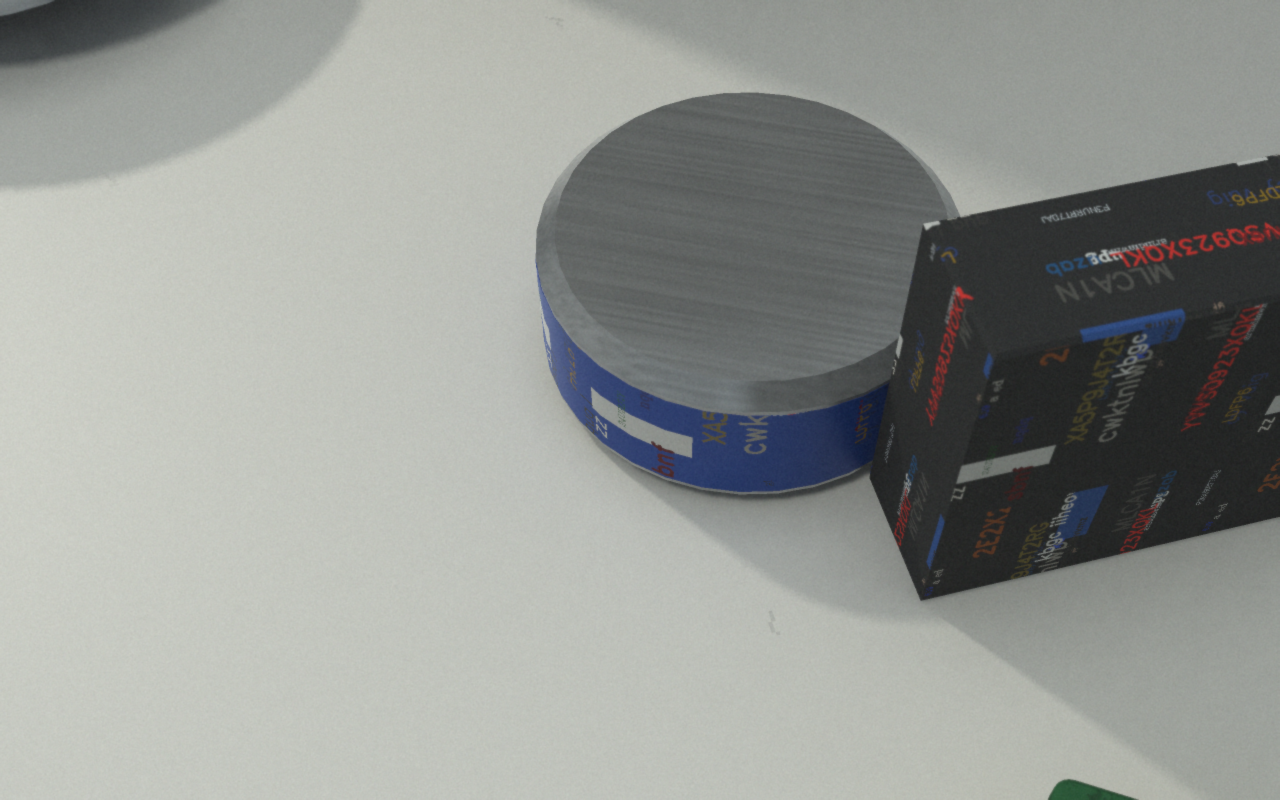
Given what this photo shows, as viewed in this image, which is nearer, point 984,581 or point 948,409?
point 948,409

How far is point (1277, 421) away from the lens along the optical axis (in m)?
0.241

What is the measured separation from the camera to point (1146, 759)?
0.244 meters

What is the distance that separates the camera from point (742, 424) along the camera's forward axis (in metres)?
0.254

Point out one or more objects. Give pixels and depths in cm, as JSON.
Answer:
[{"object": "can", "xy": [734, 287], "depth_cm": 26.4}]

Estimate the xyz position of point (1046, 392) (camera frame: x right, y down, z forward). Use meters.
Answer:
(0.062, -0.001, 0.215)

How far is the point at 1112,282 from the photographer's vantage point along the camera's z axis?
0.212 meters

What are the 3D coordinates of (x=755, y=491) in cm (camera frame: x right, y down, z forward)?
(2.2, 1.8, 27.2)

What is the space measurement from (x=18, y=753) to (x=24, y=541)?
0.147ft

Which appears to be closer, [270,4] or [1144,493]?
[1144,493]

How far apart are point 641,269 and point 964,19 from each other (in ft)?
0.487

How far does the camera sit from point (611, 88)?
35.0cm

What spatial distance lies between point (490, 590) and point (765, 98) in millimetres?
117

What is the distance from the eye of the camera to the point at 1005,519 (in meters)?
0.245

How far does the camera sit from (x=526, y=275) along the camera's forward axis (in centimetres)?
31.3

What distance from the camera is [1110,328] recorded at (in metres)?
0.206

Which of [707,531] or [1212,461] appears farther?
[707,531]

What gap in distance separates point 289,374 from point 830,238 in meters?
0.117
